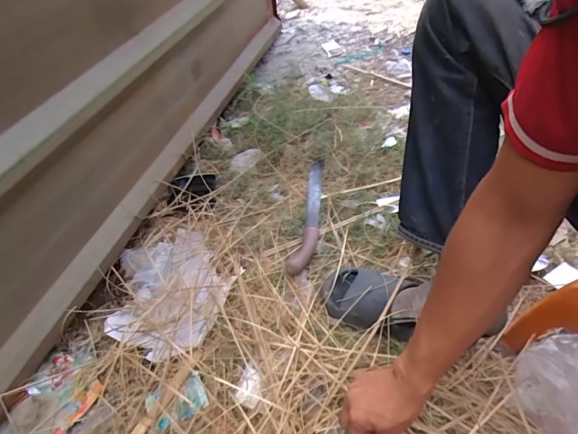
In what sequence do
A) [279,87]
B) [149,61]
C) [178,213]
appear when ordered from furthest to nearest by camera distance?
[279,87]
[178,213]
[149,61]

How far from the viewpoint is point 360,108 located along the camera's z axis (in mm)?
1154

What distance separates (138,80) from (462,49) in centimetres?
63.2

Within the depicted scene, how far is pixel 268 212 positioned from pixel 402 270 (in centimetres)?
33.3

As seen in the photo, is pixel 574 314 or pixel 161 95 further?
pixel 161 95

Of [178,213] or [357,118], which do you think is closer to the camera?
[178,213]

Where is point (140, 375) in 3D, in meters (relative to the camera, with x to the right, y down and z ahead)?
(-0.263, 0.280, 0.647)

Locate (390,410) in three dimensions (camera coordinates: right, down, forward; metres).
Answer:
(0.131, 0.250, 0.473)

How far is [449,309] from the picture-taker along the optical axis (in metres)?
0.400

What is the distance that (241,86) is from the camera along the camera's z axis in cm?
126.4

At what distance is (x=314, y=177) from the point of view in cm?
95.9

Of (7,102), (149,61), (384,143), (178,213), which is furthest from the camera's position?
(384,143)

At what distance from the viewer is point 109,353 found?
66.8cm

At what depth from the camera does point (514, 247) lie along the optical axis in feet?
1.153

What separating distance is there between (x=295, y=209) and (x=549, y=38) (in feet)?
2.159

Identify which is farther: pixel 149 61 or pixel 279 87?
pixel 279 87

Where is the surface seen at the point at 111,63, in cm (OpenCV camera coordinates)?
(-34.7, -30.0, 71.4)

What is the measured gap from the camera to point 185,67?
992 millimetres

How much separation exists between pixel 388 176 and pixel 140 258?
2.063 feet

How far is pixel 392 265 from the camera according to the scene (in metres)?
0.762

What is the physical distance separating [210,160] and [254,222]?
264mm

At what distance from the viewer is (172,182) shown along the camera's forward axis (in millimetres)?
938

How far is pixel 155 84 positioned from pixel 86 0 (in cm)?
20.5
